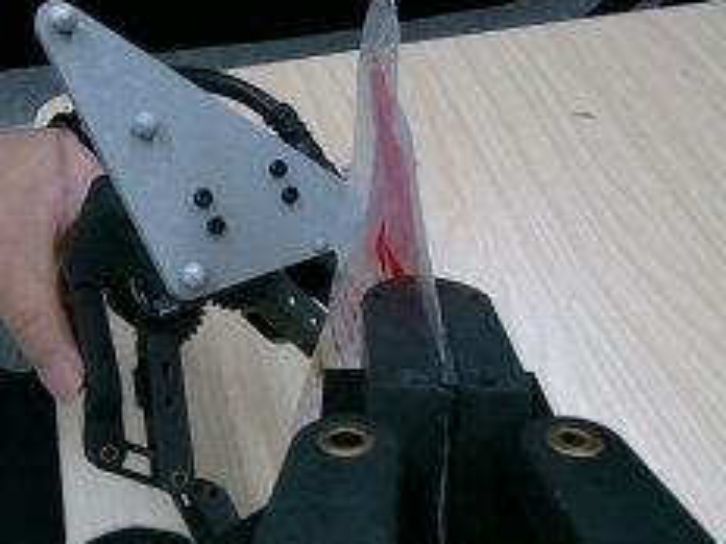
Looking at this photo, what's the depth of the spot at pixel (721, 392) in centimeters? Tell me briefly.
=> About 37.3 centimetres.
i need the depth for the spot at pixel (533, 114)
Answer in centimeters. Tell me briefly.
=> Approximately 50.0 centimetres.
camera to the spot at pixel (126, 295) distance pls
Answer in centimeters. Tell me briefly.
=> Around 20.4 centimetres.
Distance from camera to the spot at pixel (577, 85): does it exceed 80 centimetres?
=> no
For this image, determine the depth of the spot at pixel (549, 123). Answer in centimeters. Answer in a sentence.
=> The spot at pixel (549, 123) sits about 49.5 centimetres away.
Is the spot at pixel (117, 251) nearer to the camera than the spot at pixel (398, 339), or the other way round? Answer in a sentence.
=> The nearer one is the spot at pixel (398, 339).
